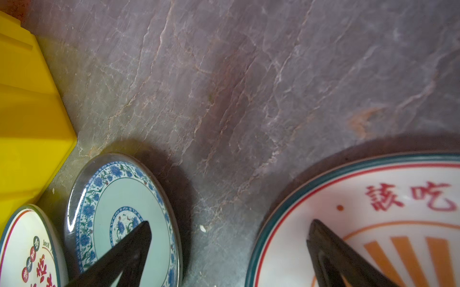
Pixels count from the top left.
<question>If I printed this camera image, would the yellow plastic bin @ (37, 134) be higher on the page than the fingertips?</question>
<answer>Yes.</answer>
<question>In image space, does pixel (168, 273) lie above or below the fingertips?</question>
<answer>Below.</answer>
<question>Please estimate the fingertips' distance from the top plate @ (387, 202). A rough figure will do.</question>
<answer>Around 9 cm.</answer>
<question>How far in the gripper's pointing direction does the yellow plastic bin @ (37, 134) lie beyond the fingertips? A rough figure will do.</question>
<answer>Around 9 cm.</answer>
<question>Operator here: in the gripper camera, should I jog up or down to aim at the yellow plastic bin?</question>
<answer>Up.</answer>
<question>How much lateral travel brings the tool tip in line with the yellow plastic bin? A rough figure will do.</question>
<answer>Left by 20 cm.</answer>
